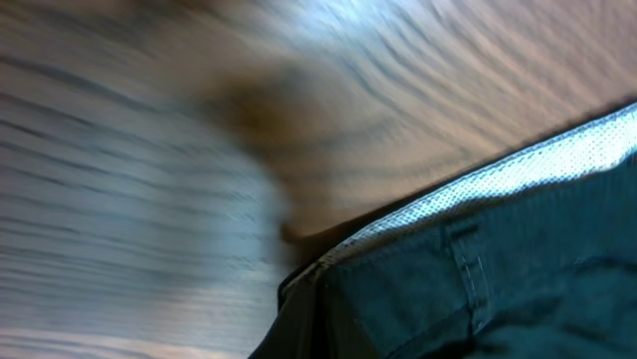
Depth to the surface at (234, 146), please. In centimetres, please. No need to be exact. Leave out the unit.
9
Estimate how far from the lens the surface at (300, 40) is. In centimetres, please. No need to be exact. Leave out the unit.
8
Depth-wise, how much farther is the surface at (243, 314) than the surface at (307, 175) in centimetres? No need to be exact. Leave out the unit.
3
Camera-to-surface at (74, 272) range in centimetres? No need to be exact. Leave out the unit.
10
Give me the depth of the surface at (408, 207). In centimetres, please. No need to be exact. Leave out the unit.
12
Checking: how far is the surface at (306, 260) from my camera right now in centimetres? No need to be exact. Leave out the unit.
12
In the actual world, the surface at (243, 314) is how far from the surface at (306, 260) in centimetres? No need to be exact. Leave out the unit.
4
